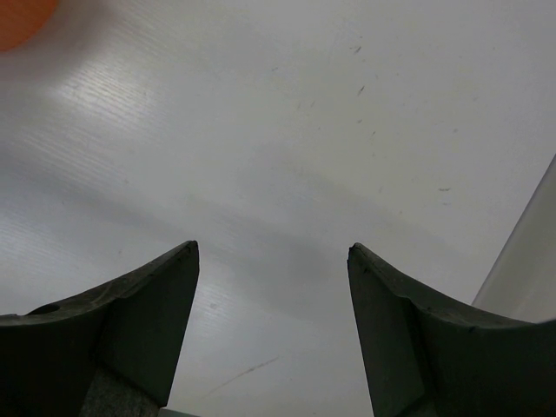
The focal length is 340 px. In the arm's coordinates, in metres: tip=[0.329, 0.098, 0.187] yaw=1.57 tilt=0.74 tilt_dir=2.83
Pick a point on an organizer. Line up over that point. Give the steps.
Organizer: pixel (22, 16)
Where the gripper would land: (229, 195)
Error right in the image ≈ -0.130 m
Error up in the image ≈ 0.123 m
Image right, in the arm's axes = (cos(yaw), sin(yaw)) = (cos(1.57), sin(1.57)) = (0.001, 1.000)
Image up, in the arm's axes = (-sin(yaw), cos(yaw)) = (-1.000, 0.001)
Move = error right * image right + error up * image up = -0.130 * (0.001, 1.000) + 0.123 * (-1.000, 0.001) = (-0.123, -0.130) m
Target = tip + move = (0.329, 0.098) + (-0.123, -0.130) = (0.206, -0.032) m
Distance to move = sqrt((-0.123)^2 + (-0.130)^2) = 0.179 m
Lined up before moving (within 0.02 m)? 0.179 >= 0.02, so no
